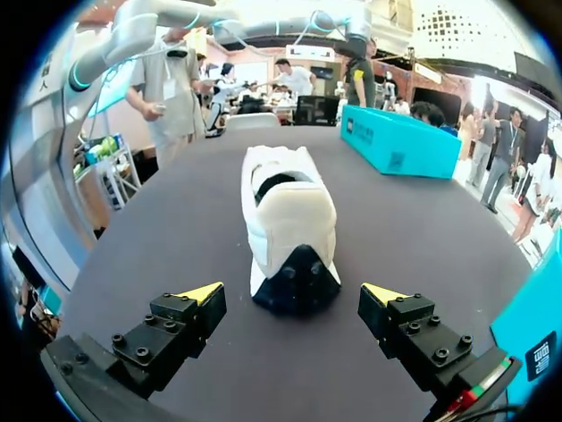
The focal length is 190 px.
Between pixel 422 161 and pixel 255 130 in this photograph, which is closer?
pixel 422 161

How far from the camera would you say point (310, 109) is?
1.909 meters

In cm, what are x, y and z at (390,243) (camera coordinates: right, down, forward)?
(15.5, 4.5, 23.1)

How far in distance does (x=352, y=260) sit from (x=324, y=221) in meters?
0.120

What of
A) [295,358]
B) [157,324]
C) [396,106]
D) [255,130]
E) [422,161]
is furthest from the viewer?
[396,106]

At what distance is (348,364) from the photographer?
11.6 cm

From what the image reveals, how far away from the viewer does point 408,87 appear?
13.331 feet

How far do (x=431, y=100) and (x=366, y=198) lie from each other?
6616 millimetres

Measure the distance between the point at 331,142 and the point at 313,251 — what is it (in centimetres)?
59.7

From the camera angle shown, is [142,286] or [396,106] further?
[396,106]

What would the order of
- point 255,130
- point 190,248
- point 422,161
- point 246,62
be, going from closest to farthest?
point 190,248 < point 422,161 < point 255,130 < point 246,62

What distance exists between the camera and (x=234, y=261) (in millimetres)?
222

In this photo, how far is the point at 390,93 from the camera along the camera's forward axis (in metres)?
3.222

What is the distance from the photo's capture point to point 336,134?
747 mm

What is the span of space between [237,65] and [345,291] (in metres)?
6.437

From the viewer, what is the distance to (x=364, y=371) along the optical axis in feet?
0.350

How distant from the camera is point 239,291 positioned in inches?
7.35

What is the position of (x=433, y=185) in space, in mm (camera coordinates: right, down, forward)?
(405, -73, 377)

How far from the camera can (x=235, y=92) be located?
2.612m

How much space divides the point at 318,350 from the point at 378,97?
527.7 centimetres

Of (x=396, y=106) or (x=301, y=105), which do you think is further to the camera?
(x=396, y=106)

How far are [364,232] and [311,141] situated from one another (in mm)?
474

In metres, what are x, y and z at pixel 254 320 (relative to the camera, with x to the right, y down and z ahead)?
(-0.028, 0.106, 0.159)
